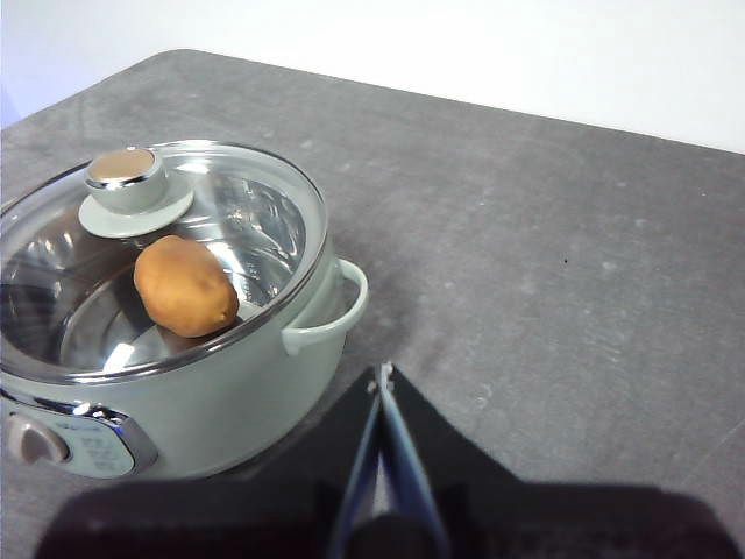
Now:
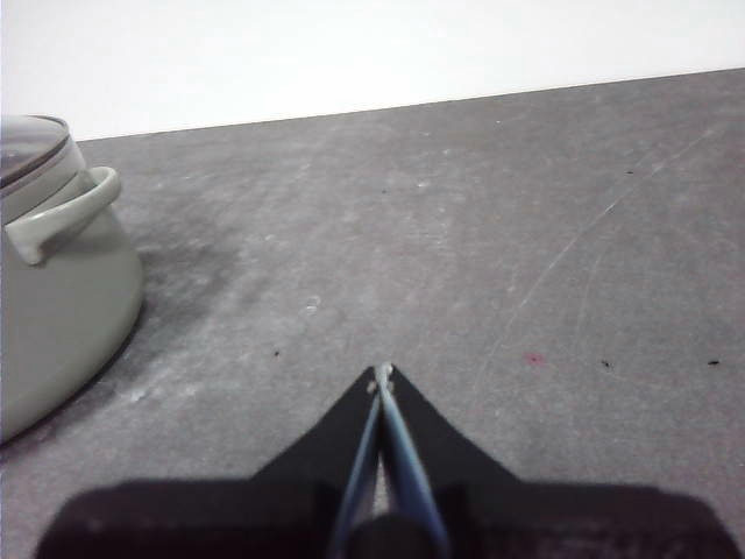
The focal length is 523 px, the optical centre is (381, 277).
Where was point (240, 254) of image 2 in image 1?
[420, 299]
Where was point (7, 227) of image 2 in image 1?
[283, 331]
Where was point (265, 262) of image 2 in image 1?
[443, 320]
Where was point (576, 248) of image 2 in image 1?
out of view
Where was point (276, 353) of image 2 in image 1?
hidden
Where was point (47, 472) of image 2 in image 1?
hidden
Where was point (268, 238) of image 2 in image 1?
[447, 286]
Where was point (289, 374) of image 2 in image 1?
hidden
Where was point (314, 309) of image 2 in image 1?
[485, 403]
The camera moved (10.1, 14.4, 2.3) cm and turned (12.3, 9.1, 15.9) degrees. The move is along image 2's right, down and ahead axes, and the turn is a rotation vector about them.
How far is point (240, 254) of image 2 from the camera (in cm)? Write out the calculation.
Same point in image 1: (420, 299)
Lens distortion: small
Corrected for the turn = (420, 299) rotated by (-12.3, -9.1, -15.9) degrees = (358, 413)
Parallax in y = 413 − 254 = 159 px
Pixels from centre = 413 − 277 = 136 px
Depth = (focal length × move down − pixels from centre × move ahead) ÷ parallax = (523 × 14.4 − 136 × 2.3) ÷ 159 = (7531.2 − 312.8) ÷ 159 = 7218.4 ÷ 159 = 45.4 cm
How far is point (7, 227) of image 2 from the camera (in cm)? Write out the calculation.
Same point in image 1: (283, 331)
Lens distortion: small
Corrected for the turn = (283, 331) rotated by (-12.3, -9.1, -15.9) degrees = (224, 493)
Parallax in y = 493 − 227 = 266 px
Pixels from centre = 493 − 277 = 216 px
Depth = (focal length × move down − pixels from centre × move ahead) ÷ parallax = (523 × 14.4 − 216 × 2.3) ÷ 266 = (7531.2 − 496.8) ÷ 266 = 7034.4 ÷ 266 = 26.4 cm
